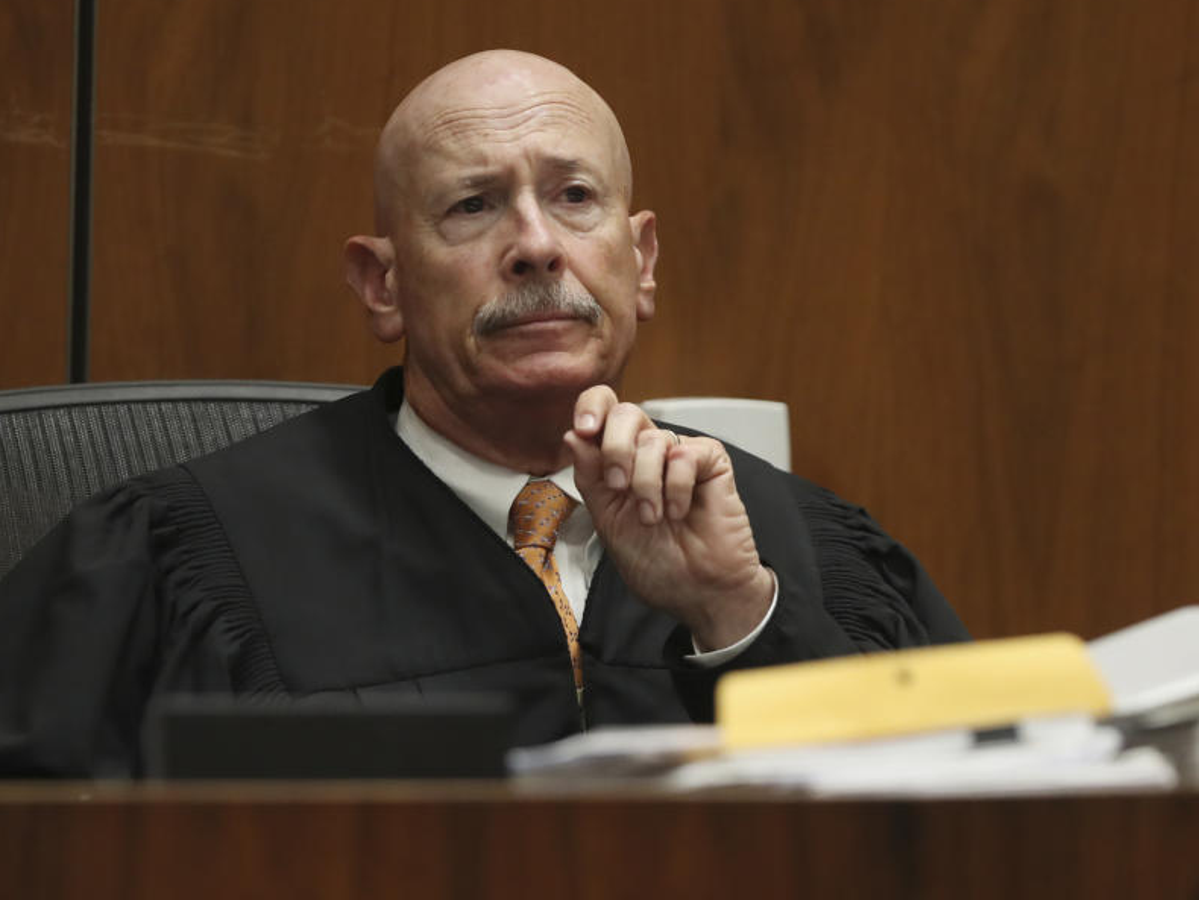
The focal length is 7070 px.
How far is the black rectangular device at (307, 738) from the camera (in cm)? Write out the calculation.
Endpoints: (144, 735), (513, 735)
Actual size ≈ 14.6 cm
Size in the image = 513 - 144 = 369 px
Distance from the camera = focal length · actual size / size in the image = 7070 · 14.6 / 369 = 279.7 cm
